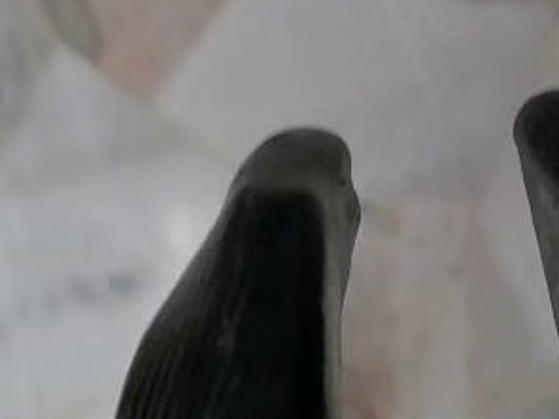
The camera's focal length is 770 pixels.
Seen from the camera, the spot at pixel column 101, row 325 lies at a depth of 74 cm.
The camera sees the spot at pixel column 452, row 321 at a depth of 62 cm.
In the real scene, the spot at pixel column 363, row 44 and the spot at pixel column 14, row 180 are separated by 38 cm, point to point.
